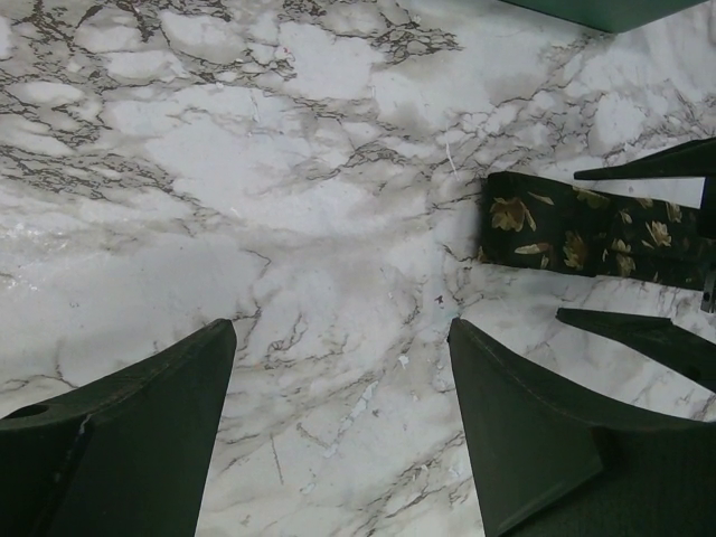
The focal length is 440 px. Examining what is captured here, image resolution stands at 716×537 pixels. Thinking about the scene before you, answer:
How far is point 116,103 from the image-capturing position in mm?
203

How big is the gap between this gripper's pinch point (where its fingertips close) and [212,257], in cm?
10.8

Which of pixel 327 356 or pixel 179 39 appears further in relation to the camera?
pixel 327 356

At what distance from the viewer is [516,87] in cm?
31.7

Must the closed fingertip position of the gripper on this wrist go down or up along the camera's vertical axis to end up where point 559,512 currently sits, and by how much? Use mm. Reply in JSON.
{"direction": "down", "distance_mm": 20}

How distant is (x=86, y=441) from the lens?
69mm

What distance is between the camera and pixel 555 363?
1.145 ft

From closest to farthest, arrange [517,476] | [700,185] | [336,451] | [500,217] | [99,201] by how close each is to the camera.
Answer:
[517,476] → [99,201] → [336,451] → [500,217] → [700,185]

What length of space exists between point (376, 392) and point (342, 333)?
0.045m

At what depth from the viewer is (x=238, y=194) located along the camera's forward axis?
0.757ft

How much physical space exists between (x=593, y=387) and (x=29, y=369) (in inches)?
15.49

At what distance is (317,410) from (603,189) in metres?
0.296

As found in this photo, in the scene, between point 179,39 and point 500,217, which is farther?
point 500,217

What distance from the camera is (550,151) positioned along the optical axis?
336 millimetres

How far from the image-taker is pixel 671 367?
24.2 centimetres

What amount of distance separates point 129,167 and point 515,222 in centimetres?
22.7

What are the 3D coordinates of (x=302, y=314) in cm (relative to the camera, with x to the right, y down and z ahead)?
(-3.4, 2.3, 25.0)

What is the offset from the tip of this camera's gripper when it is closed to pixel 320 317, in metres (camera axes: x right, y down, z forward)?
(-0.017, 0.006, 0.106)

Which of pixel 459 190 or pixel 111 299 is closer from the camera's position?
pixel 111 299

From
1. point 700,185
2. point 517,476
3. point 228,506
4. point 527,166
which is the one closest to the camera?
point 517,476

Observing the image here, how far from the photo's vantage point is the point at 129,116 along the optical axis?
0.206 m

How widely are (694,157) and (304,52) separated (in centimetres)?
21.6

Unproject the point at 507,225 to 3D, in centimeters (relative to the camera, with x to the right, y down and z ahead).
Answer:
(9.5, -3.2, 28.7)

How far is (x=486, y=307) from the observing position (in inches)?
12.31

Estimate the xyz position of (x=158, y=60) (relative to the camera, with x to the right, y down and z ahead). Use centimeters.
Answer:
(-9.9, -10.3, 21.0)

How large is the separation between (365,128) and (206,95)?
91 mm

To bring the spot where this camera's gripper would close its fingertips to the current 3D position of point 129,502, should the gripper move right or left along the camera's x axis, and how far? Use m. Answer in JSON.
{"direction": "left", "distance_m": 0.037}
